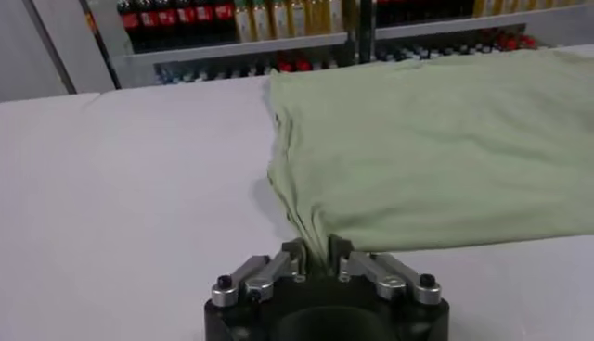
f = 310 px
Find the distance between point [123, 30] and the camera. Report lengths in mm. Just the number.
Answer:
1155
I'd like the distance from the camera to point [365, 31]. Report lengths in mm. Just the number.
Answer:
1158
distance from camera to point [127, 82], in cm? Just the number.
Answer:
123.2
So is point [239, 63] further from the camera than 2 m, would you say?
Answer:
no
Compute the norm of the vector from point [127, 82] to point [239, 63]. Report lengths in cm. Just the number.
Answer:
46.2
